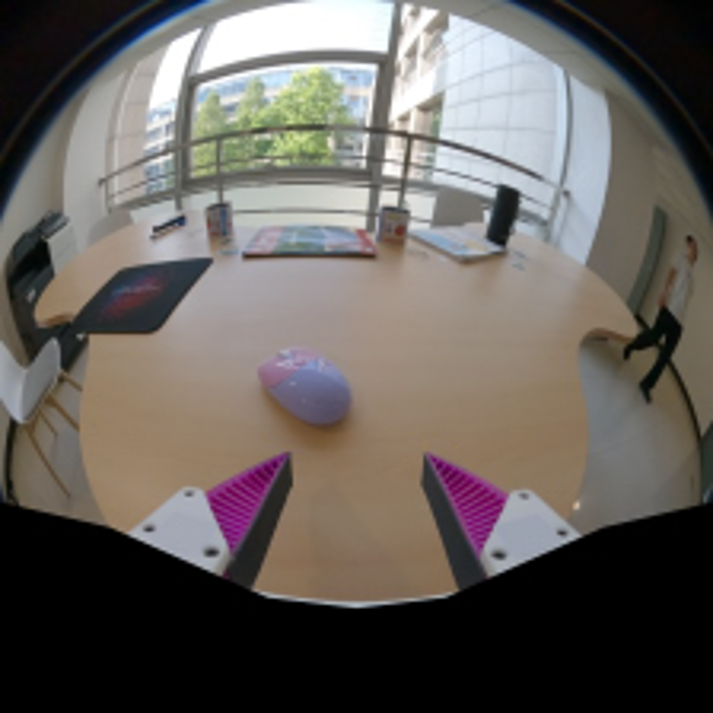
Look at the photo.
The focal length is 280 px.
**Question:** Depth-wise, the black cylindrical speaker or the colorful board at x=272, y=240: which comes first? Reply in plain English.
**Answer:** The colorful board is in front.

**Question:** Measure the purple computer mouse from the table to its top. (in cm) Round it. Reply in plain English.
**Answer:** Its top is 4 cm up.

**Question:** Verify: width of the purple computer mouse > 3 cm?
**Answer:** yes

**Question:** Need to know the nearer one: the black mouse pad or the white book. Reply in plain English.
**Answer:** The black mouse pad is the nearer one.

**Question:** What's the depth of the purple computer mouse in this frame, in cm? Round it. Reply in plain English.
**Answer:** 24 cm or so.

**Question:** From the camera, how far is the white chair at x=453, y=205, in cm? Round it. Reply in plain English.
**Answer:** The depth is 135 cm.

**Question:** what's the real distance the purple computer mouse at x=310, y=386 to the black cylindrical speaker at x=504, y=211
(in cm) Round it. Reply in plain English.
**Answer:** Around 84 cm.

